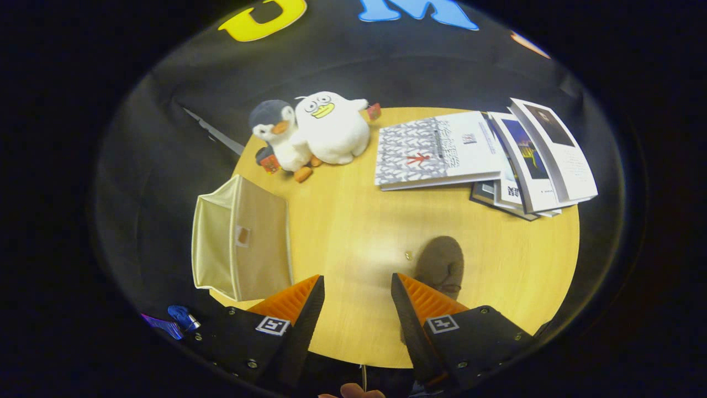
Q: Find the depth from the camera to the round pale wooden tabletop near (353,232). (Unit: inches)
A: It's about 15.2 in away.
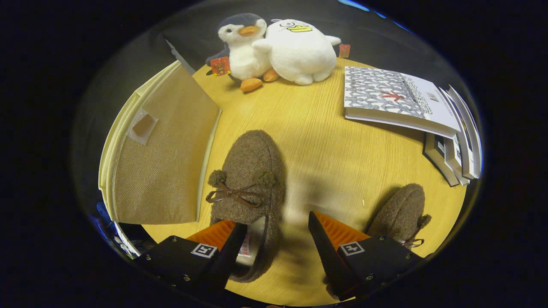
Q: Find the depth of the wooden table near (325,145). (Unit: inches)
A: It's about 8.7 in away.
